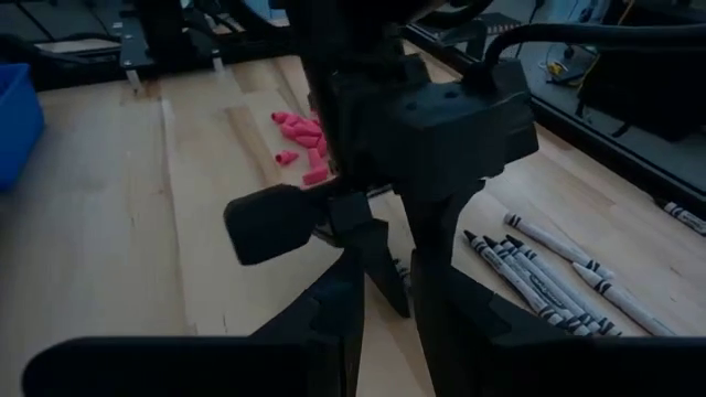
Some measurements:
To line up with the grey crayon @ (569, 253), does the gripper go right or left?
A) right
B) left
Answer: A
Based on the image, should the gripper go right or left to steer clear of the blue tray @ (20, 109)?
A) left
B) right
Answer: B
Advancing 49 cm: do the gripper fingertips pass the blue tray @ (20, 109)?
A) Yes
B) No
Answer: A
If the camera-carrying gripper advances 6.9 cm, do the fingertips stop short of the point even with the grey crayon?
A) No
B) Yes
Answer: B
